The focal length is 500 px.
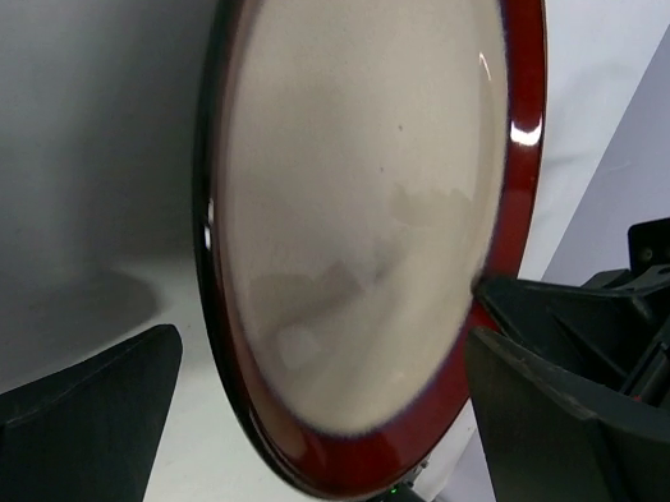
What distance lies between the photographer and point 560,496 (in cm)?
8.3

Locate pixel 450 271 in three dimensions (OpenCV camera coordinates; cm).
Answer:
(5.4, 1.0, 23.3)

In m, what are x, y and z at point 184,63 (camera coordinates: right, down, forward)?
(-0.036, -0.045, 0.121)

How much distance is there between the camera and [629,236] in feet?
1.037

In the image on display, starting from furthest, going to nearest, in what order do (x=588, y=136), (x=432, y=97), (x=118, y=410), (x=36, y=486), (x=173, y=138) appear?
(x=588, y=136)
(x=432, y=97)
(x=173, y=138)
(x=118, y=410)
(x=36, y=486)

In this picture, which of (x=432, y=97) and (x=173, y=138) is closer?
(x=173, y=138)

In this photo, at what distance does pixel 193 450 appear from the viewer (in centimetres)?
20.2

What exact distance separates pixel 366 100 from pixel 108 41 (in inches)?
3.23

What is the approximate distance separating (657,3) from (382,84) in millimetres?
353

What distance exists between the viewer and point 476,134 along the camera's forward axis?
225mm

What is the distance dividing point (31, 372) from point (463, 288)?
0.182 meters

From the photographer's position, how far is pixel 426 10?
0.574 ft

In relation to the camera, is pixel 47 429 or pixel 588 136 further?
pixel 588 136

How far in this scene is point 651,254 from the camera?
0.302 m

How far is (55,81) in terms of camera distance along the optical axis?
0.334ft

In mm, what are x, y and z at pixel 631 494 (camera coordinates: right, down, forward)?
(39, 32, 62)

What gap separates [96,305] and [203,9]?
8.0 centimetres

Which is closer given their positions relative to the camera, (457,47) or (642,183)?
(457,47)

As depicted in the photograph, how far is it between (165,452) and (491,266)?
17.5cm

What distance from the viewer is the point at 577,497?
0.076 meters

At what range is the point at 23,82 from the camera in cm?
9.8

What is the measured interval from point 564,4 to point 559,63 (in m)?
0.040

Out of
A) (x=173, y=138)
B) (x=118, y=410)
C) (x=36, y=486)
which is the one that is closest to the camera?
(x=36, y=486)
